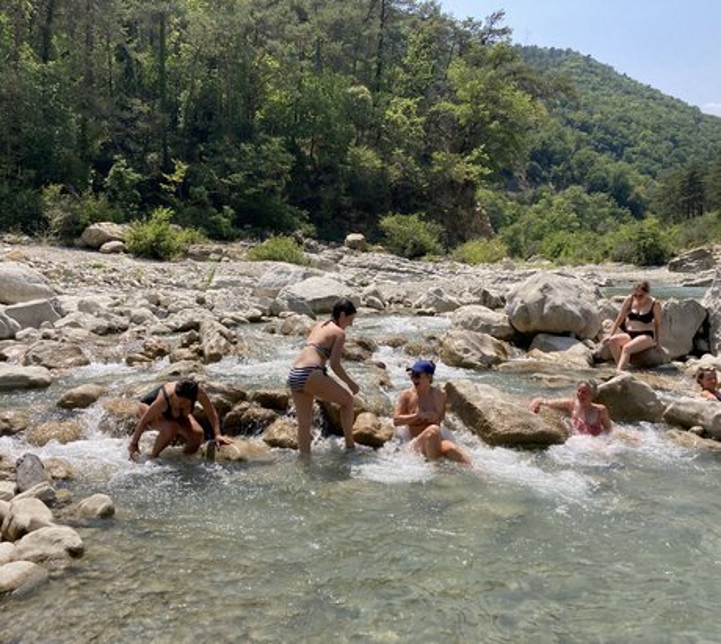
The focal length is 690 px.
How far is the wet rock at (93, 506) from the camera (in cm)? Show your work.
Endpoints: (75, 507), (115, 507)
Physical span ≈ 31.6 cm
Span in the image = 115 − 75 = 40 px
Distance from the camera = focal length × physical span ÷ span in the image = 690 × 31.6 ÷ 40 = 545.1 cm
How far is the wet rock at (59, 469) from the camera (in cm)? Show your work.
Endpoints: (45, 468), (73, 468)
Physical span ≈ 26.8 cm
Span in the image = 73 − 45 = 28 px
Distance from the camera = focal length × physical span ÷ span in the image = 690 × 26.8 ÷ 28 = 660.4 cm
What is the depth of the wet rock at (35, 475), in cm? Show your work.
Endpoints: (16, 483), (47, 470)
Physical span ≈ 29.4 cm
Span in the image = √((47 − 16)² + (483 − 470)²) = 34 px
Distance from the camera = focal length × physical span ÷ span in the image = 690 × 29.4 ÷ 34 = 596.6 cm
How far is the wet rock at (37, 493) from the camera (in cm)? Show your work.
Endpoints: (15, 495), (55, 500)
Physical span ≈ 33.3 cm
Span in the image = √((55 − 15)² + (500 − 495)²) = 40 px
Distance from the camera = focal length × physical span ÷ span in the image = 690 × 33.3 ÷ 40 = 574.4 cm
